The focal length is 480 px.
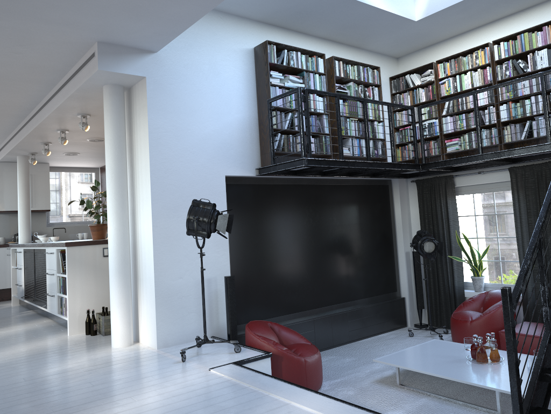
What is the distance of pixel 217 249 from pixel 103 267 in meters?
1.86

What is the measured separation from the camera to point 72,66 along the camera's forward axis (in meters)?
5.77

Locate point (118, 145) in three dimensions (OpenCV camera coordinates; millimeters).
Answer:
(-1821, -485, 5515)

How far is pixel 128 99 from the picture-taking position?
228 inches

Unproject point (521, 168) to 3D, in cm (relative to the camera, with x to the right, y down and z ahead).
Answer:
(337, -26, 652)

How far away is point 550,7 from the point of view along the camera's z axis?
6326 mm

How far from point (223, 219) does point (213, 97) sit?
1833 millimetres

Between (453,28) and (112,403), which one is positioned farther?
(453,28)

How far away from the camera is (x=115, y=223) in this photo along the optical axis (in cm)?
543

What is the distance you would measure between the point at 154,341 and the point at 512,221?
16.9ft

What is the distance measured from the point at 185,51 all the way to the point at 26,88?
8.01 ft

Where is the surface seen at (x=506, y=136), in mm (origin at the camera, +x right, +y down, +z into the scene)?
(3153, -706, 6520)

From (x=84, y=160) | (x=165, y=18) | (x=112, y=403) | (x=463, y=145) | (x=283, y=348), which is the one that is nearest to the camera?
(x=112, y=403)

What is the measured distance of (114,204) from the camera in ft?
17.9

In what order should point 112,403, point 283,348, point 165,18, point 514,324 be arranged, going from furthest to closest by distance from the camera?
point 283,348 > point 165,18 > point 112,403 > point 514,324

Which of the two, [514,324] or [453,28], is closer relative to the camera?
[514,324]

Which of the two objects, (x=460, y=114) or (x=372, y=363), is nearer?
(x=372, y=363)

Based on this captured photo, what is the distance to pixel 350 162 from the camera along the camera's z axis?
594cm

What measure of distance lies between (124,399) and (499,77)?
6062 mm

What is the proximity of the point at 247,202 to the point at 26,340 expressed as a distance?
3280 mm

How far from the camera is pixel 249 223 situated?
6.17 meters

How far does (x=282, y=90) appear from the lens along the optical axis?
20.5 ft

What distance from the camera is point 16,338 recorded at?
244 inches
